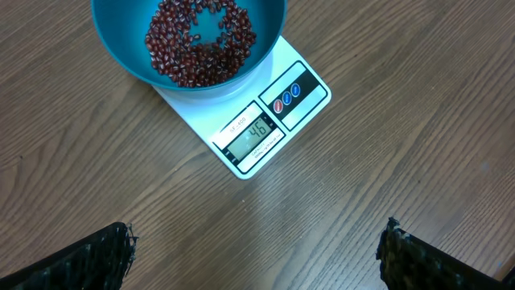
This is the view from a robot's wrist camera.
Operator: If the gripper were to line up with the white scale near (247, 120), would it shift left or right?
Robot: left
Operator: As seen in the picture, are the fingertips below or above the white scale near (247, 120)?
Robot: below
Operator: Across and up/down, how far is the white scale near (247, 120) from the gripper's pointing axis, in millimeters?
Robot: left: 12 mm, down: 34 mm
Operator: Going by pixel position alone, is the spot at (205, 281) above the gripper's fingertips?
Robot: no
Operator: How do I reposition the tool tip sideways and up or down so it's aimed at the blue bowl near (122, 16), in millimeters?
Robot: left: 131 mm, up: 74 mm
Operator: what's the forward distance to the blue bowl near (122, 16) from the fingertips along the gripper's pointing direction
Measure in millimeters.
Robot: 209 mm
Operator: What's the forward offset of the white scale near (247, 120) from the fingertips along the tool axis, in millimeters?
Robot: 210 mm
